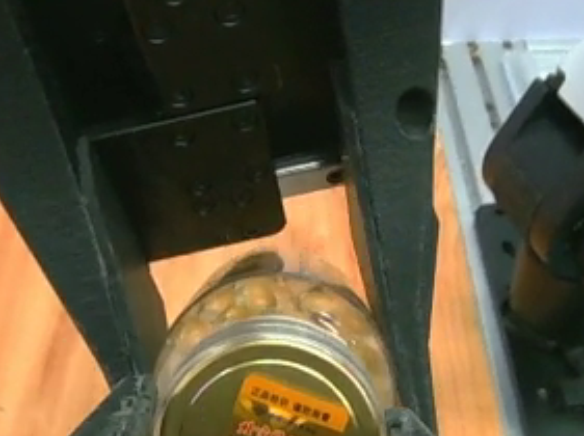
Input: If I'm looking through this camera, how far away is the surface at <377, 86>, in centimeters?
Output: 15.9
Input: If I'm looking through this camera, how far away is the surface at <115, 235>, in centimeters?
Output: 17.3
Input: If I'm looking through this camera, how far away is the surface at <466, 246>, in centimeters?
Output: 54.2
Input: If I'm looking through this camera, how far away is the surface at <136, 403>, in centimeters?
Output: 13.1
